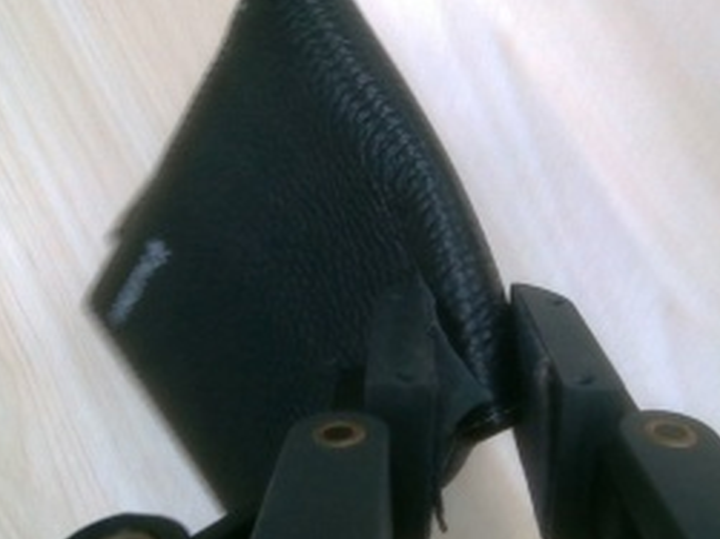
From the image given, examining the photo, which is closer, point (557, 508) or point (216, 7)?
point (557, 508)

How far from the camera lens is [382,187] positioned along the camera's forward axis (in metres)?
0.121

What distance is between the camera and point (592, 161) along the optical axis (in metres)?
0.197

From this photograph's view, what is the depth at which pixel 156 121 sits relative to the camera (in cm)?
21.3

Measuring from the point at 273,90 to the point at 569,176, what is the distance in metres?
0.100

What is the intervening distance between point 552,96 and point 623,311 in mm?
73

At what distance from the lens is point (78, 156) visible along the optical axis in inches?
8.47

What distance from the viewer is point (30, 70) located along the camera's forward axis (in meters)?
0.213

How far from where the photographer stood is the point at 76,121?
21.5 cm

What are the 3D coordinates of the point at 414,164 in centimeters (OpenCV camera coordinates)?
(1.0, -1.9, 11.6)

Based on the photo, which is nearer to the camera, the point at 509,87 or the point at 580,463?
the point at 580,463

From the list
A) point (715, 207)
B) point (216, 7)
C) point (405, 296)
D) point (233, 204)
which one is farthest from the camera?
point (216, 7)

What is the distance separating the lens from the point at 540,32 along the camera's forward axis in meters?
0.200

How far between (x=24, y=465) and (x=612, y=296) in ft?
0.655

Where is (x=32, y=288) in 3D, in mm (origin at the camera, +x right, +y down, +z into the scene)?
(-109, 6, 217)

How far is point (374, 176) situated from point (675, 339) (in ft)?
0.415

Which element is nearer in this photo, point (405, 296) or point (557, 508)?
point (557, 508)

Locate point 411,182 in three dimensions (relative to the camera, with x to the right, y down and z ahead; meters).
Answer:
(0.010, -0.016, 0.115)

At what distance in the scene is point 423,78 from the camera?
203 millimetres

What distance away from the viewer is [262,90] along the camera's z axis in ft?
0.505

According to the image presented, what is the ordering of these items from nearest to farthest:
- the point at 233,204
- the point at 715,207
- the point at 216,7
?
the point at 233,204 → the point at 715,207 → the point at 216,7

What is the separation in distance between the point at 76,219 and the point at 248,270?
3.38 inches

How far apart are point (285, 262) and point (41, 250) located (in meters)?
0.109
